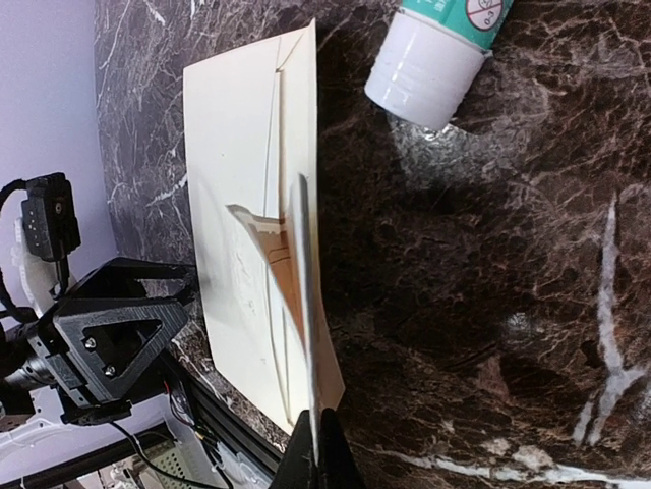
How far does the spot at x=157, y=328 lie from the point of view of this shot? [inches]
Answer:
7.3 inches
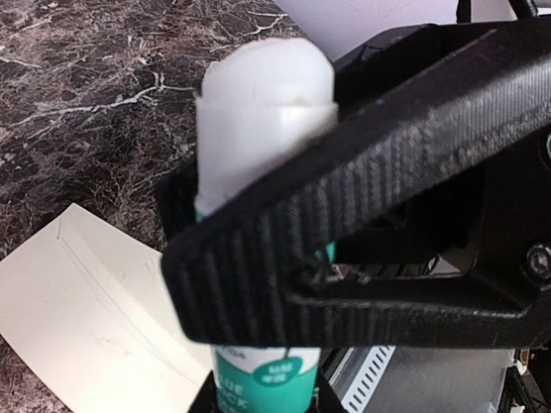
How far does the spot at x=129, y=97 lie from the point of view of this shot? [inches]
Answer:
13.8 inches
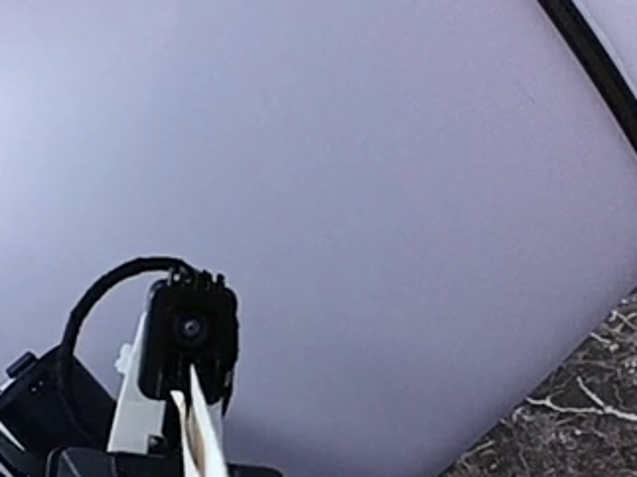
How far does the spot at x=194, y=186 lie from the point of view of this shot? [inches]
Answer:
29.1 inches
